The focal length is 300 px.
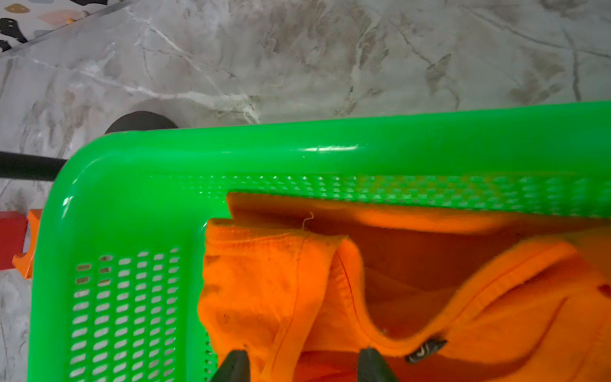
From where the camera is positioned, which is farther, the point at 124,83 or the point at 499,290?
the point at 124,83

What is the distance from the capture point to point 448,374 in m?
0.142

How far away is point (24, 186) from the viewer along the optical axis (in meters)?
0.360

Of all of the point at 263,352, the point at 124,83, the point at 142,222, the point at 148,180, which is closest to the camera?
the point at 263,352

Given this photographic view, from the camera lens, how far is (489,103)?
0.569ft

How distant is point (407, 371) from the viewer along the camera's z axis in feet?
0.490

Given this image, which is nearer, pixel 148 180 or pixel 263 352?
pixel 263 352

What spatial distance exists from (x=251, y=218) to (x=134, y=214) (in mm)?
77

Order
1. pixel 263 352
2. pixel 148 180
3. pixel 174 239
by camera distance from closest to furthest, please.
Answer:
pixel 263 352 < pixel 148 180 < pixel 174 239

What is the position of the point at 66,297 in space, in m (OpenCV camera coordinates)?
(-0.137, 0.057, 0.172)

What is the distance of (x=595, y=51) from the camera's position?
0.156 metres

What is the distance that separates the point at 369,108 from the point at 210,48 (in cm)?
14.8

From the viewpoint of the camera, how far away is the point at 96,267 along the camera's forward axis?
18.4 cm

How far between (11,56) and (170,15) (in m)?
0.272

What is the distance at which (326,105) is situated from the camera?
21.2 centimetres

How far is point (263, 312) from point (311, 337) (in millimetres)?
25

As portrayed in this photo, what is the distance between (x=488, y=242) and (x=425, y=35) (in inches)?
4.77

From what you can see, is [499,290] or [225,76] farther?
[225,76]

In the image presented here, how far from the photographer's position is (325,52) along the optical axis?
214 millimetres

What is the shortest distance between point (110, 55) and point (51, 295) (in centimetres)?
23.7

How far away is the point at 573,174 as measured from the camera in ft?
0.299

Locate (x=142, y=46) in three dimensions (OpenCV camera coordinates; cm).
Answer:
(-15.6, -12.8, 28.8)

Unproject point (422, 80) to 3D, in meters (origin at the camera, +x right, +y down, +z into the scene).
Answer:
(0.073, -0.064, 0.188)
